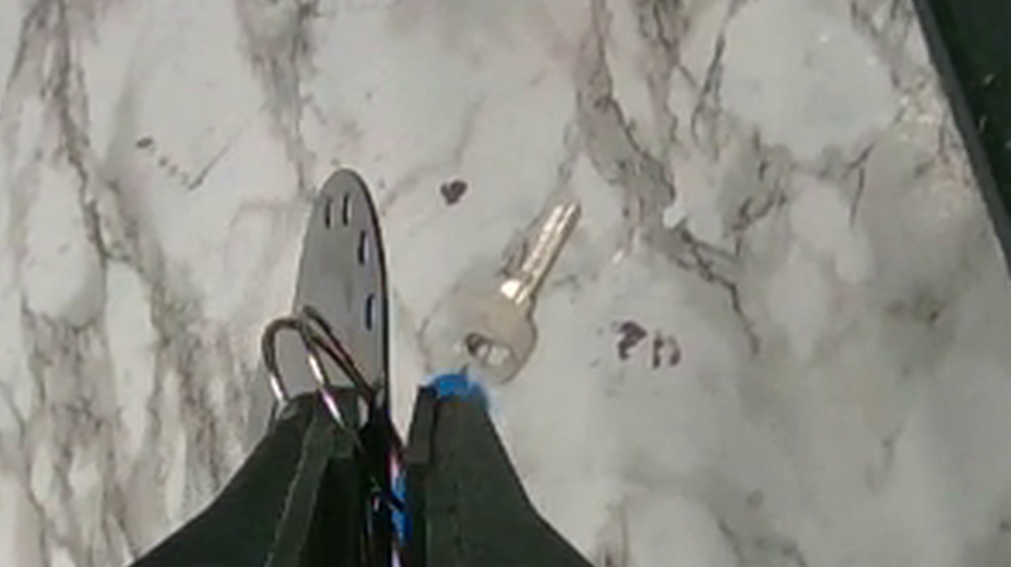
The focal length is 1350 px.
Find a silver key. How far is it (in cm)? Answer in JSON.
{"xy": [503, 338], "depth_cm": 37.0}
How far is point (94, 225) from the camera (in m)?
0.512
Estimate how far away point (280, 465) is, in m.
0.119
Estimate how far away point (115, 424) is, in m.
0.474
